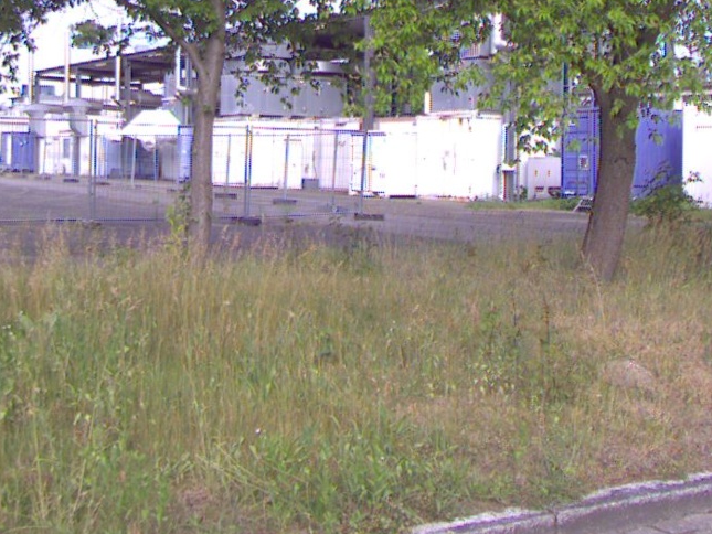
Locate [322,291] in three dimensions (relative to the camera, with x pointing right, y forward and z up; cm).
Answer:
(-26, 807, -17)

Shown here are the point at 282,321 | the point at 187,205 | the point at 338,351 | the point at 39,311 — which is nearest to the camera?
the point at 39,311

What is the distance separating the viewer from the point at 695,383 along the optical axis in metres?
6.65

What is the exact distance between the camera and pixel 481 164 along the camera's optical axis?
121 ft

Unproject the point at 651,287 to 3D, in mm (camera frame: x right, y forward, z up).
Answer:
(2293, 8867, -141)

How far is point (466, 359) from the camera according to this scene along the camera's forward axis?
237 inches

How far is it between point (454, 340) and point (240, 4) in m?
4.09

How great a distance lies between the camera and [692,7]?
819cm

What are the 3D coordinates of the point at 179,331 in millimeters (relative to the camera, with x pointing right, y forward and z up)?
(-1022, 6216, -356)

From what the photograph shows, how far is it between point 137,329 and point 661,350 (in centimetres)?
344

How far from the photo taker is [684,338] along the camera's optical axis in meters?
7.61

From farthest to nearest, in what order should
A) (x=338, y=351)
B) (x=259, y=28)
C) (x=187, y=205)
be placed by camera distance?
1. (x=259, y=28)
2. (x=187, y=205)
3. (x=338, y=351)

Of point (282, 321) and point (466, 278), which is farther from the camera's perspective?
point (466, 278)

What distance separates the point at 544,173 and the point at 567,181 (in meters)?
4.92

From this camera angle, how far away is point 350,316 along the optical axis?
7556mm

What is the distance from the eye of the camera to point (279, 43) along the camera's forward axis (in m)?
10.9

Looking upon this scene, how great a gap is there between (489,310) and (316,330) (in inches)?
75.4

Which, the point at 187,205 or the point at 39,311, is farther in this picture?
the point at 187,205

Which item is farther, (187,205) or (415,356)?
(187,205)

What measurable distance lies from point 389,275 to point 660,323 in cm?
264

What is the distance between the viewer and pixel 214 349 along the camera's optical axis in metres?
6.04

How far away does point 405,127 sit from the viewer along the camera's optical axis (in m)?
38.6

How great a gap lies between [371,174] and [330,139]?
661 cm
